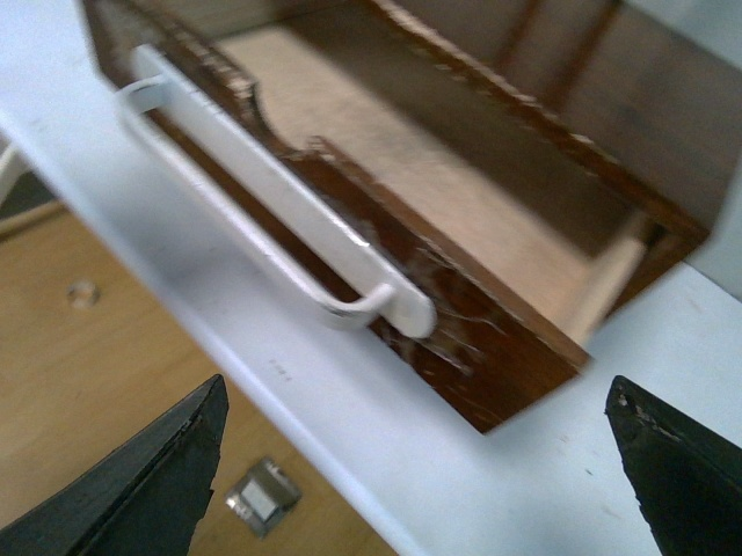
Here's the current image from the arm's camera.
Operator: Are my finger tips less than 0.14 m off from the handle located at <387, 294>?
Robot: yep
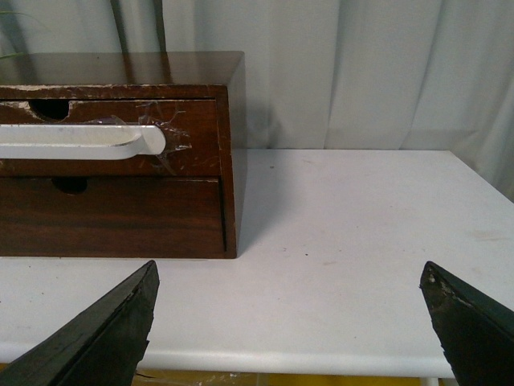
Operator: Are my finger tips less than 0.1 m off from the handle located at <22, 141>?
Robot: nope
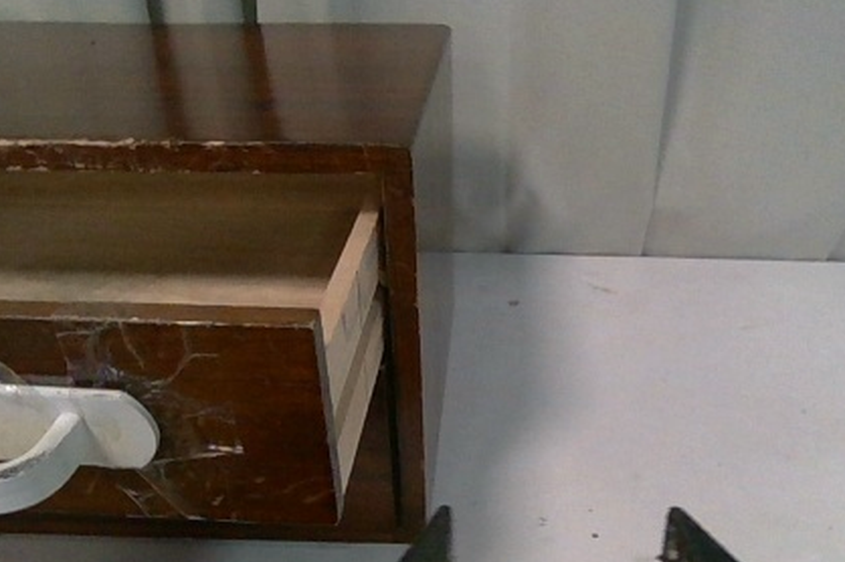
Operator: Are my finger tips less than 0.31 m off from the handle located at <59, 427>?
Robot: yep
